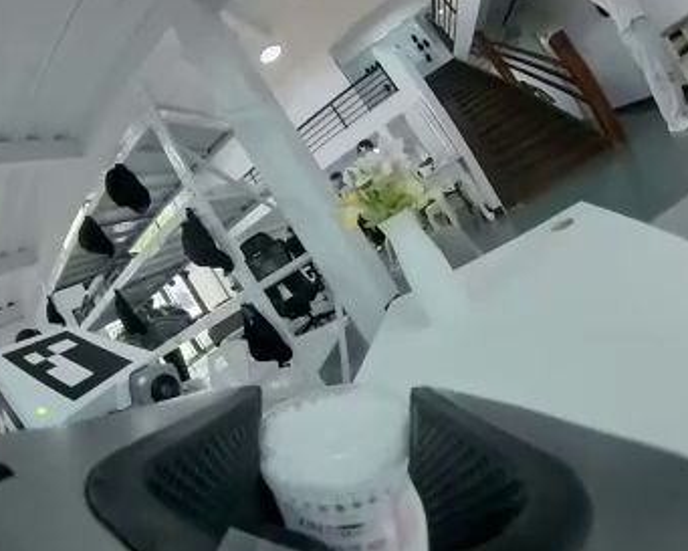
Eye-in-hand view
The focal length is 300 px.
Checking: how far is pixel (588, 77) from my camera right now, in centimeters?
Depth: 203.3 cm.

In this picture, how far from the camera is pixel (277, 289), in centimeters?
Pixel (277, 289) sits about 272.5 cm away.

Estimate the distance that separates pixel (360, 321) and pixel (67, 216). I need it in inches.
Looks like 120.9 in.

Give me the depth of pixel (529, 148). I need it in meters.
Close to 2.911 m.

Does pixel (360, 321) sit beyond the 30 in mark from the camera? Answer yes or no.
yes

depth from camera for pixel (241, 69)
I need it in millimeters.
Its depth is about 1293 mm.

